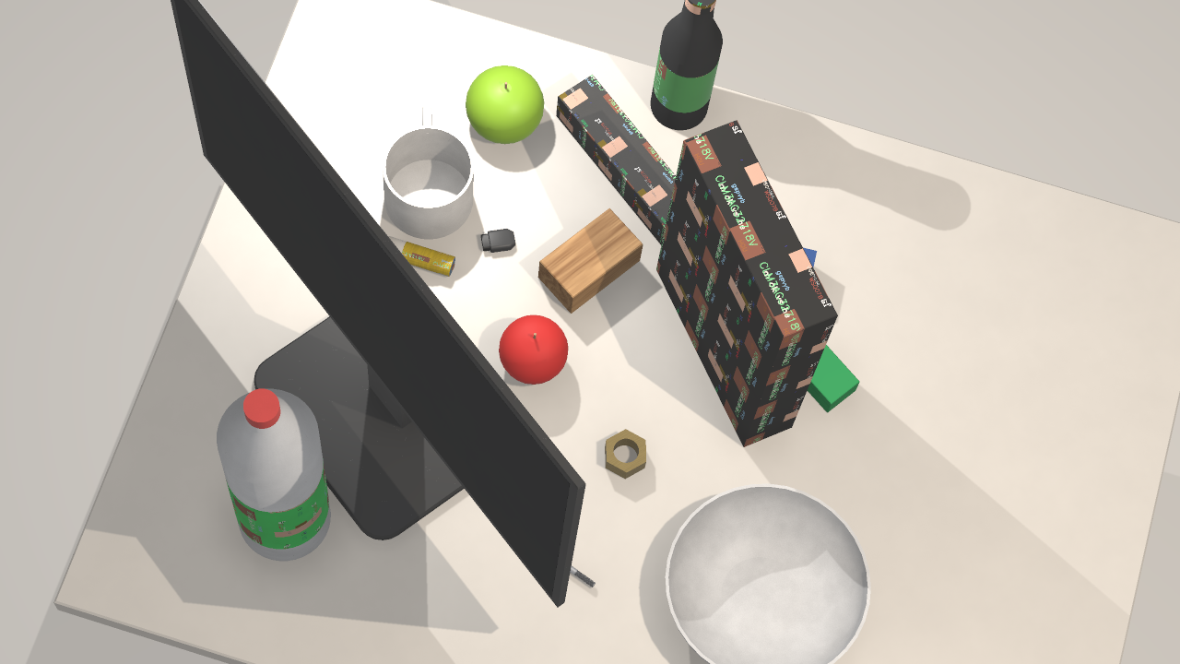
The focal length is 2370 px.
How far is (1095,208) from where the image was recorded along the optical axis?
243.1 cm

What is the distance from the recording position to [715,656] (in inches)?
86.99

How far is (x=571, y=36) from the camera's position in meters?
3.255

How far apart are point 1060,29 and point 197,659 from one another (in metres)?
1.460

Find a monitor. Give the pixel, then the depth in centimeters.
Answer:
(385, 333), 205.0 centimeters

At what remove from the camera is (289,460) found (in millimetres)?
2019

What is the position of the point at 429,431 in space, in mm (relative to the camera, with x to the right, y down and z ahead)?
(-145, 90, 2139)

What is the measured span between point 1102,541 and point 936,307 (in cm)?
28.4

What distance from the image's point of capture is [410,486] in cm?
226.8

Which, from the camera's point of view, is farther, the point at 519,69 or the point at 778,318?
the point at 519,69

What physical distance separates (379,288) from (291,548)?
1.163 ft

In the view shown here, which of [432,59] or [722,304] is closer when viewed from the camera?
[722,304]

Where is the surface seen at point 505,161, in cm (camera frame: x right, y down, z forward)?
(-8.6, -17.3, 241.2)

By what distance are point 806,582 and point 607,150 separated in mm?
474

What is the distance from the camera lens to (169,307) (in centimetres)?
307.3

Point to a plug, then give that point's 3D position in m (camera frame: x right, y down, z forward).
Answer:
[498,241], at (-0.092, -0.091, 2.367)

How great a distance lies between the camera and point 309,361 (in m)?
2.309

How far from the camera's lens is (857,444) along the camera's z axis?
2.321 metres

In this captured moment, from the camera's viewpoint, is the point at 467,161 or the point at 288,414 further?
the point at 467,161
